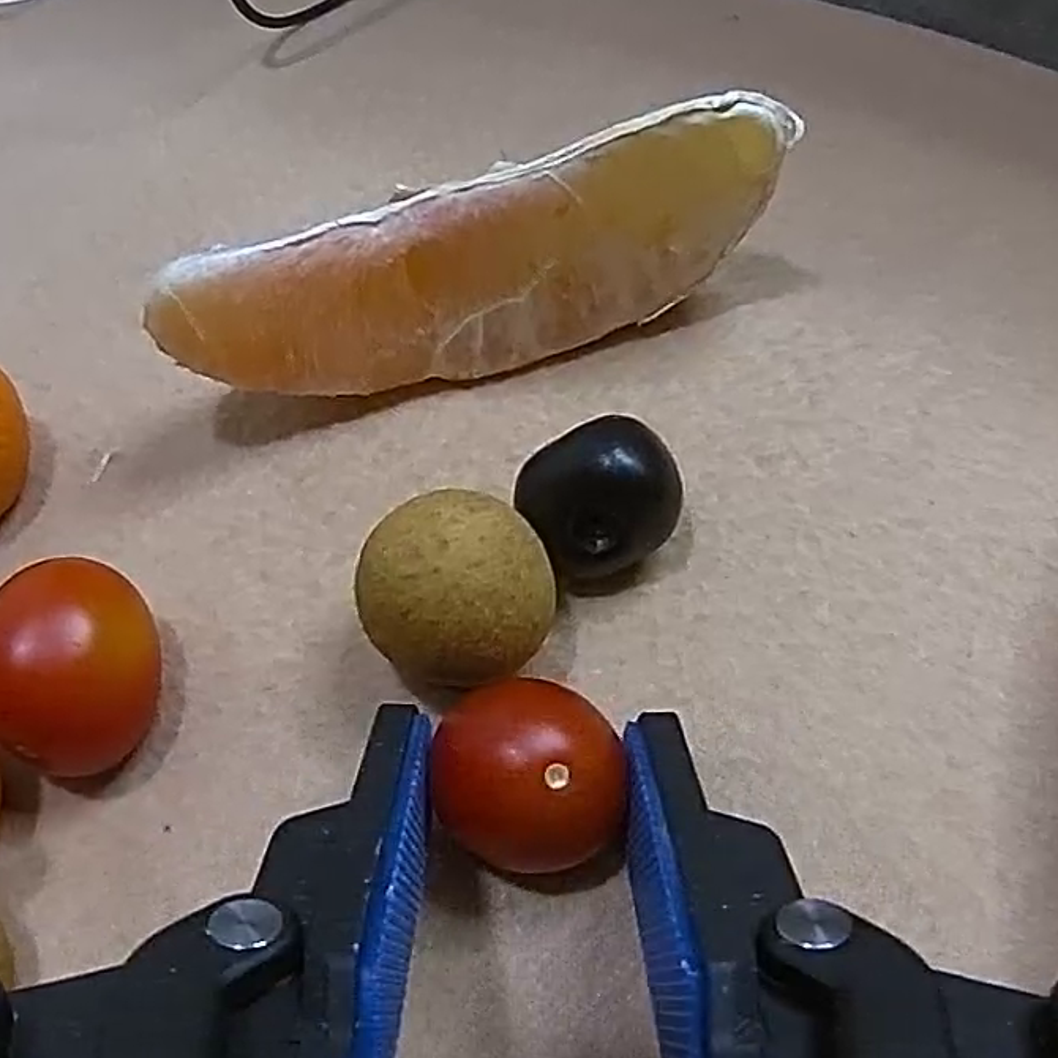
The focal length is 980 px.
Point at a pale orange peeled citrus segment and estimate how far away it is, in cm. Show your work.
Position in the image: (461, 286)
Edges: (180, 367), (778, 179)
Span in pixels = sqrt((778 - 180)^2 + (367 - 179)^2) = 627 px
True span: about 10.3 cm
Distance = focal length * true span / span in pixels = 980 * 10.3 / 627 = 16.1 cm
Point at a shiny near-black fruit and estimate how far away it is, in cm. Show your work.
Position in the image: (602, 499)
Edges: (566, 433), (642, 565)
Span in pixels = sqrt((642 - 566)^2 + (565 - 433)^2) = 152 px
True span: about 2.1 cm
Distance = focal length * true span / span in pixels = 980 * 2.1 / 152 = 13.5 cm
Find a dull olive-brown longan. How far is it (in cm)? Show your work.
Position in the image: (453, 589)
Edges: (361, 622), (547, 556)
Span in pixels = sqrt((547 - 361)^2 + (622 - 556)^2) = 197 px
True span: about 2.6 cm
Distance = focal length * true span / span in pixels = 980 * 2.6 / 197 = 12.9 cm
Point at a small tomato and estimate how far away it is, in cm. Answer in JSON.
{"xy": [528, 776], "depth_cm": 10.8}
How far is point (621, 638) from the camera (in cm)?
13.8
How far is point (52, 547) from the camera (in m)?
0.167
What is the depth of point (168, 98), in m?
0.251
